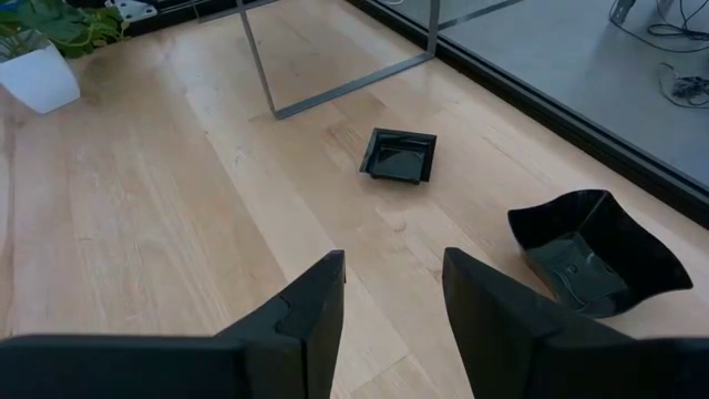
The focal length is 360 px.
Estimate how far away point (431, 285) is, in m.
0.265
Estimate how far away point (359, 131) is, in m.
0.383
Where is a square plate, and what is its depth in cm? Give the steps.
Location: (397, 160)
Edges: (366, 151), (431, 160)
Apparent size = √((431 − 366)² + (160 − 151)²) = 66 px
True size ≈ 6.2 cm
Distance = focal length × true size ÷ apparent size = 360 × 6.2 ÷ 66 = 33.8 cm
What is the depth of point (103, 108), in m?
0.437
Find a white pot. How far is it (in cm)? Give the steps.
Location: (38, 78)
Edges: (26, 54), (51, 110)
Apparent size = √((51 − 26)² + (110 − 54)²) = 61 px
True size ≈ 6.6 cm
Distance = focal length × true size ÷ apparent size = 360 × 6.6 ÷ 61 = 39.0 cm
